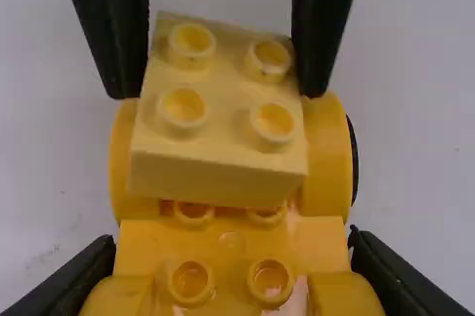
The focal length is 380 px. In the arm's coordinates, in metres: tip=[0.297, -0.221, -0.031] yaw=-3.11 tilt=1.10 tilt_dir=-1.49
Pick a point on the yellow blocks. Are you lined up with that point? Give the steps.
Yellow blocks: pixel (230, 240)
Spot straight below the gripper: (235, 255)
Gap right in the picture ≈ 0.000 m
Gap up in the picture ≈ -0.001 m
Picture right, in the arm's axes = (cos(yaw), sin(yaw)) = (cos(-3.11), sin(-3.11)) = (-1.000, -0.032)
Picture up, in the arm's axes = (-sin(yaw), cos(yaw)) = (0.032, -1.000)
Move = gap right × picture right + gap up × picture up = 0.000 × (-1.000, -0.032) + (-0.001) × (0.032, -1.000) = (0.000, 0.001) m
Target = tip + move = (0.297, -0.221) + (0.000, 0.001) = (0.297, -0.220) m
Distance to move = √(0.000² + 0.001²) = 0.001 m
Lined up (within 0.02 m)? 0.001 < 0.02, so yes
